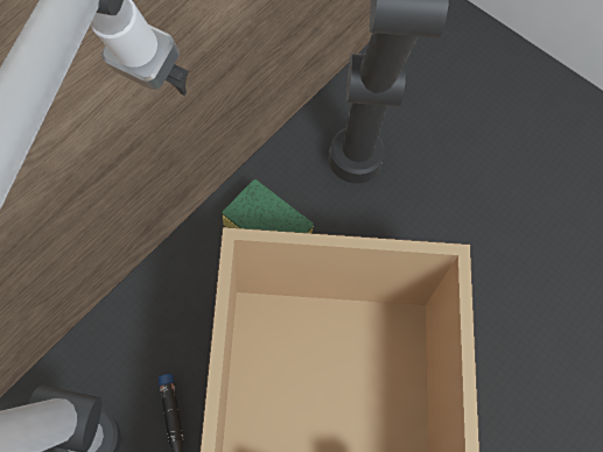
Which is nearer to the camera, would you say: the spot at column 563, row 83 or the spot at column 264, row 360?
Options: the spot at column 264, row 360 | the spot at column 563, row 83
the spot at column 264, row 360

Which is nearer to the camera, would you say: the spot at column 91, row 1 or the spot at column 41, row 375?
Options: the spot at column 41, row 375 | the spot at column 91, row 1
the spot at column 91, row 1

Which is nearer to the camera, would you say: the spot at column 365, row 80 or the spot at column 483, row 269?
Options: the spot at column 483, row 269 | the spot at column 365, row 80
the spot at column 365, row 80

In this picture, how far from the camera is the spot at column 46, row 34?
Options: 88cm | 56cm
56cm

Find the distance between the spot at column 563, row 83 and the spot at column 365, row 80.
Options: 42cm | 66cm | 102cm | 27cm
42cm

